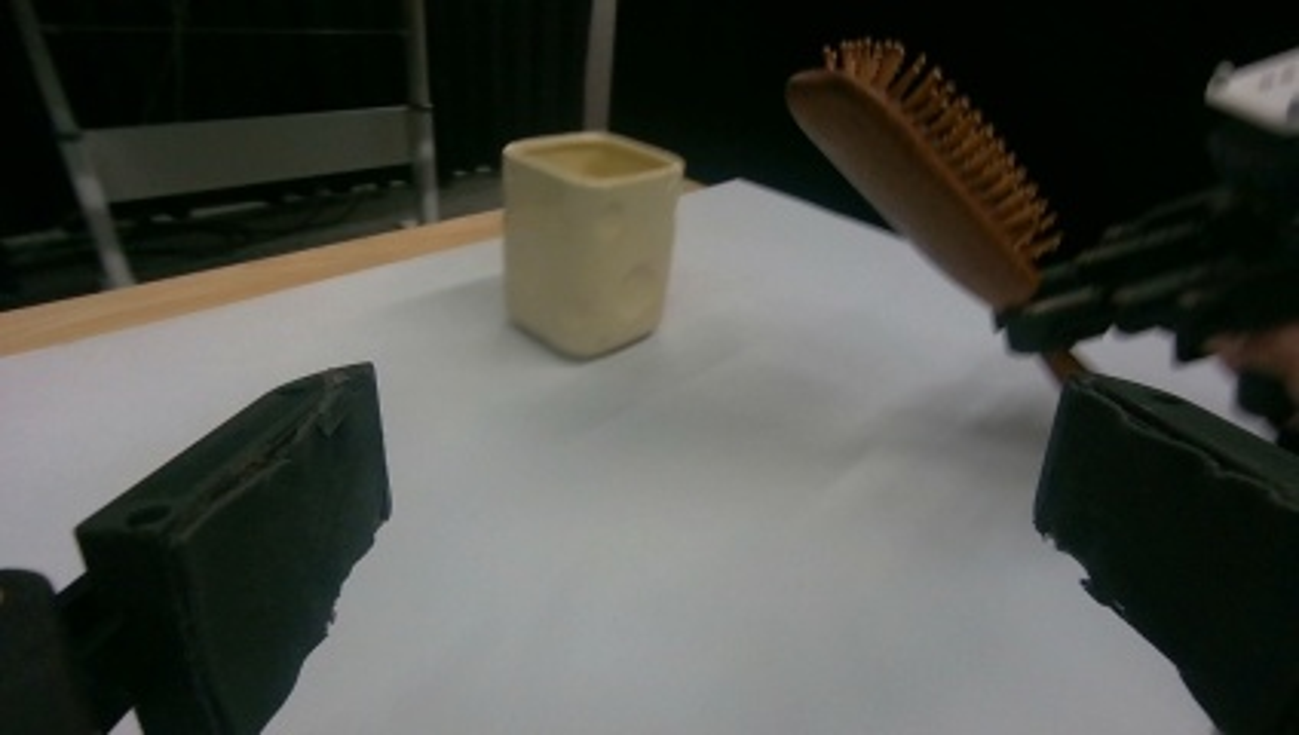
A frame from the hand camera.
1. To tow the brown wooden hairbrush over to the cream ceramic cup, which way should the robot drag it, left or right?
left
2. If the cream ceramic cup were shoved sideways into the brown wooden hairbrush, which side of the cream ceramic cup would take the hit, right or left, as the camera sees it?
right
